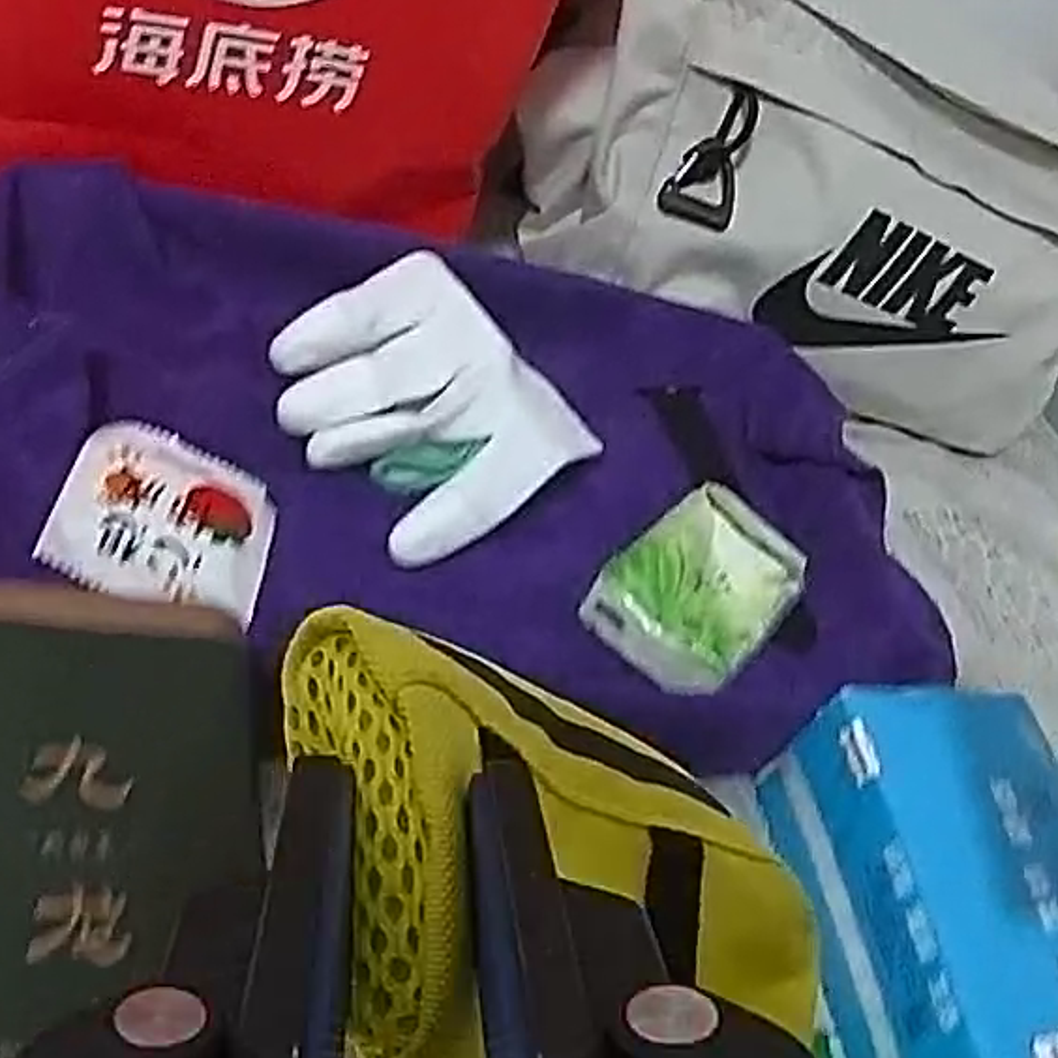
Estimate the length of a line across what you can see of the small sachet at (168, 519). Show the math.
Physical size: about 6.4 cm
Endpoints: (58, 493), (268, 544)
Size in the image = sqrt((268 - 58)^2 + (544 - 493)^2) = 216 px
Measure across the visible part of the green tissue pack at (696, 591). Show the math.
Physical size: about 5.6 cm
Endpoints: (635, 538), (760, 648)
Size in the image = sqrt((760 - 635)^2 + (648 - 538)^2) = 167 px
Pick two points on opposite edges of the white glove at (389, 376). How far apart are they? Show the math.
Physical size: about 9.7 cm
Endpoints: (325, 301), (510, 517)
Size in the image = sqrt((510 - 325)^2 + (517 - 301)^2) = 284 px
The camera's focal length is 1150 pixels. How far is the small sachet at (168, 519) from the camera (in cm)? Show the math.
Depth = focal length * physical size / size in the image = 1150 * 6.4 / 216 = 34.1 cm
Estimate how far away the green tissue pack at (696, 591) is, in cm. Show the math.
Depth = focal length * physical size / size in the image = 1150 * 5.6 / 167 = 38.6 cm
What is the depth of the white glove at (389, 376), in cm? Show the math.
Depth = focal length * physical size / size in the image = 1150 * 9.7 / 284 = 39.3 cm
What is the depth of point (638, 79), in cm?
46.1
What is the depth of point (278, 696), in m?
0.273
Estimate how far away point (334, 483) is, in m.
0.376
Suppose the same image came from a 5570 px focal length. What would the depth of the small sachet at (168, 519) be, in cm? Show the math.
Depth = focal length * physical size / size in the image = 5570 * 6.4 / 216 = 165.0 cm
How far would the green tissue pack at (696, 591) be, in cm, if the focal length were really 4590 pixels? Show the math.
Depth = focal length * physical size / size in the image = 4590 * 5.6 / 167 = 153.9 cm
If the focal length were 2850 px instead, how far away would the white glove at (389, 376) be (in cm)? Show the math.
Depth = focal length * physical size / size in the image = 2850 * 9.7 / 284 = 97.3 cm
